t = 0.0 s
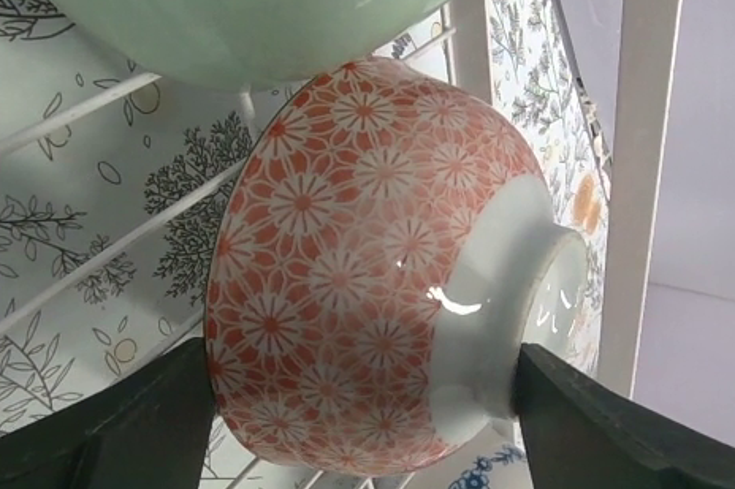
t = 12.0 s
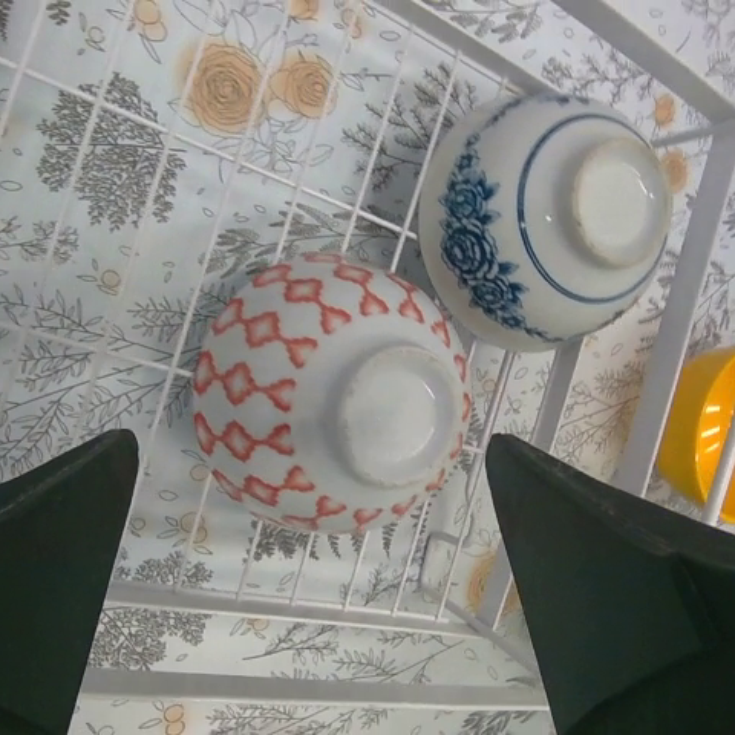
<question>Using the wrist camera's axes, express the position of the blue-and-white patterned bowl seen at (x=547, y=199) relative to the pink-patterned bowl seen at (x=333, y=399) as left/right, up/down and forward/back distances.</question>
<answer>right by 0.083 m, up by 0.074 m, forward by 0.036 m</answer>
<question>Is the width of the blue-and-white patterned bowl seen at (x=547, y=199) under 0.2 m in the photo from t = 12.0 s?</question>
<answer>yes</answer>
